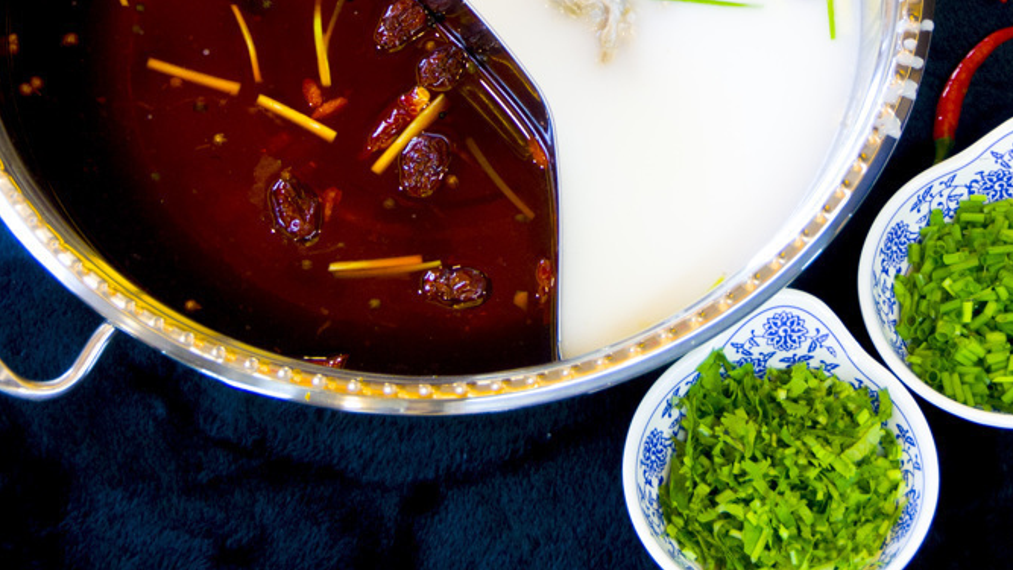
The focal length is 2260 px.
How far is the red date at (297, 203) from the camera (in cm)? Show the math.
Edge pixels: (289, 170), (290, 241)
Physical span ≈ 2.1 cm
Span in the image = sqrt((290 - 289)^2 + (241 - 170)^2) = 71 px
Depth = focal length * physical span / span in the image = 2260 * 2.1 / 71 = 66.8 cm
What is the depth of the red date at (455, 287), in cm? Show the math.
Edge pixels: (421, 281), (490, 292)
Physical span ≈ 2.1 cm
Span in the image = sqrt((490 - 421)^2 + (292 - 281)^2) = 70 px
Depth = focal length * physical span / span in the image = 2260 * 2.1 / 70 = 67.8 cm
